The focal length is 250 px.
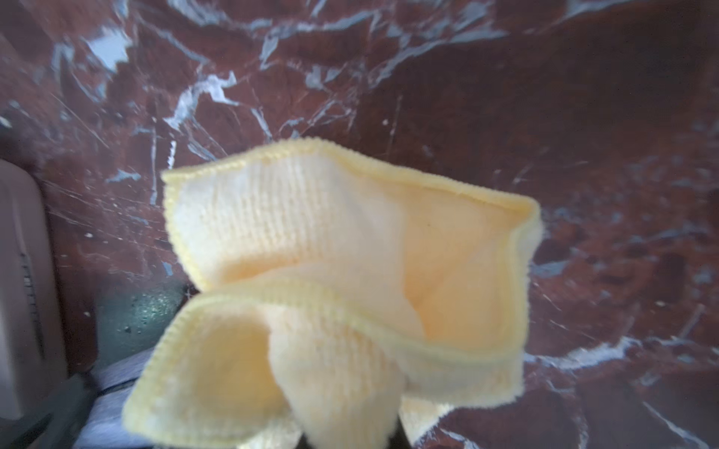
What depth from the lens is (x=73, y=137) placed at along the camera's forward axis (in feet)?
0.435

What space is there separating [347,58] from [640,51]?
11.6 cm

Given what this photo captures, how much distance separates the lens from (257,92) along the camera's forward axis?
0.117 meters

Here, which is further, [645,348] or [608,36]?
[645,348]

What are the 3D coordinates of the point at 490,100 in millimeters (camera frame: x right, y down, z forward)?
(59, -50, 109)

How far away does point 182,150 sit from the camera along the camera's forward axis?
12.9cm

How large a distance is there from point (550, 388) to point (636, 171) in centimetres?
12.2

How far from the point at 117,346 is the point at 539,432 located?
0.956 feet

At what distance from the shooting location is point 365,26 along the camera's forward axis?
10.5 cm

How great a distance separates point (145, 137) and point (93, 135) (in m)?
0.029

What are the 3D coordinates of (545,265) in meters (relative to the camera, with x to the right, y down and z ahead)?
(0.099, 0.019, 0.129)

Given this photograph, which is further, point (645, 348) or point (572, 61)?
point (645, 348)

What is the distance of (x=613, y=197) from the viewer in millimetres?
116

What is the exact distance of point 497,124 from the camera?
111 mm

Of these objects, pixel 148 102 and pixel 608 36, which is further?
pixel 148 102

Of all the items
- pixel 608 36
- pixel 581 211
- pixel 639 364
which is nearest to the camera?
pixel 608 36

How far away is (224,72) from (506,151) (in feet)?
0.436

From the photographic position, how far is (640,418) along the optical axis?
0.153 meters

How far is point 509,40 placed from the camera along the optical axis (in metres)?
0.102

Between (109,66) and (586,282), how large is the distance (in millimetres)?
256

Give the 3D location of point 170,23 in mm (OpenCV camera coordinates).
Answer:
(-81, -83, 112)

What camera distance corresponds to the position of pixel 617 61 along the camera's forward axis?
100 millimetres

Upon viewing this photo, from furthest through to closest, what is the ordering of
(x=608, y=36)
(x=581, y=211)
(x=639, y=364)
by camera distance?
(x=639, y=364) → (x=581, y=211) → (x=608, y=36)
